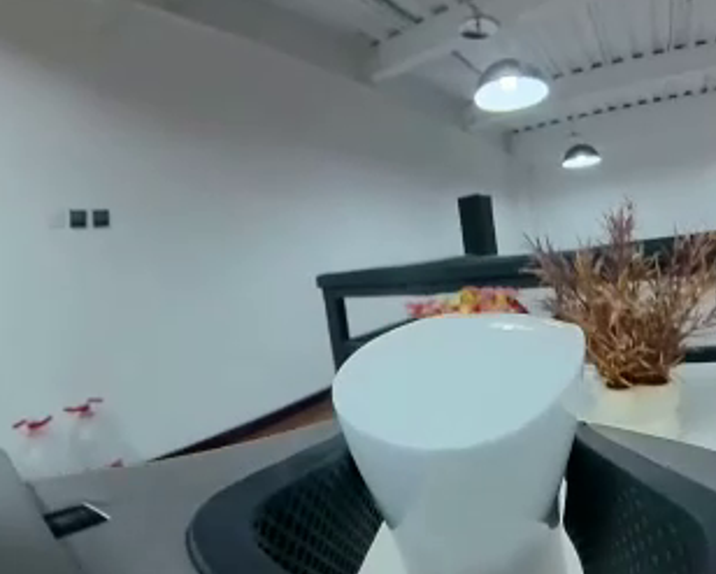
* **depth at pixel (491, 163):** 461 centimetres
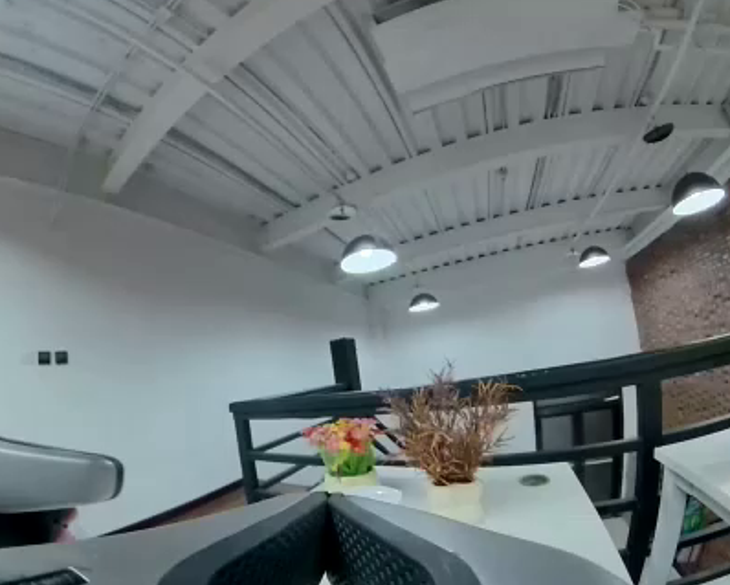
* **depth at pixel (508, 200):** 382 centimetres
